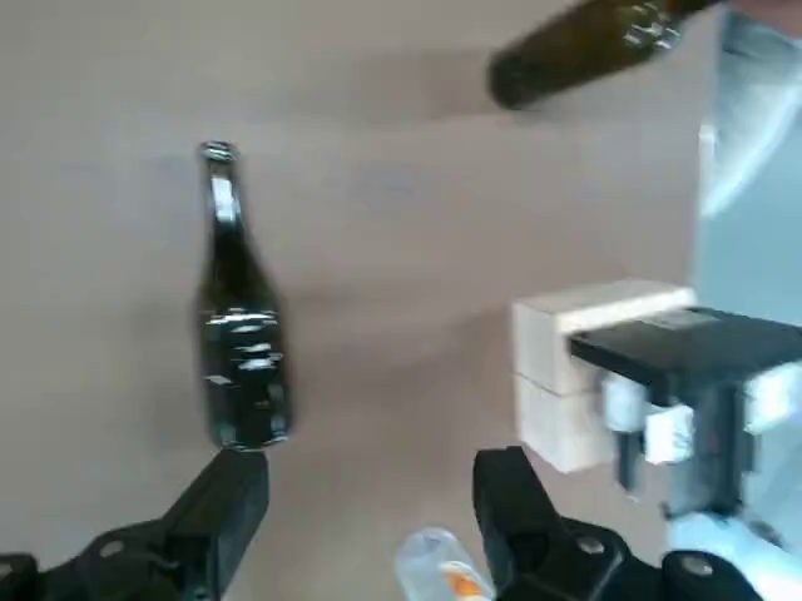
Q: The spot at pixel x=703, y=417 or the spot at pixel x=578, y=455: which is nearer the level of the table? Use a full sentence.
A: Of the spot at pixel x=703, y=417 and the spot at pixel x=578, y=455, the spot at pixel x=578, y=455 is lower.
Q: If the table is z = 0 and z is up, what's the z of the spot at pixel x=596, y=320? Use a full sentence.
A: Relative to the table, the height of the spot at pixel x=596, y=320 is 9.6 centimetres.
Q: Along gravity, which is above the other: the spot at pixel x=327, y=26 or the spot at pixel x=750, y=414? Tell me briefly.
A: The one that's higher is the spot at pixel x=750, y=414.
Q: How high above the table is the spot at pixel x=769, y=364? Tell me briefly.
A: The spot at pixel x=769, y=364 is 25.1 centimetres above the table.
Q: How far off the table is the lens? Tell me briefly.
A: The lens's height over the table is 54.1 centimetres.
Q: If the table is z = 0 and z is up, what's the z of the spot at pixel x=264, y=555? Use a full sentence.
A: Measured up from the table, the spot at pixel x=264, y=555 is at 0.0 centimetres.
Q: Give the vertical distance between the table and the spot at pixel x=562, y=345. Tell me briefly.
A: The spot at pixel x=562, y=345 is 9.7 centimetres above the table.
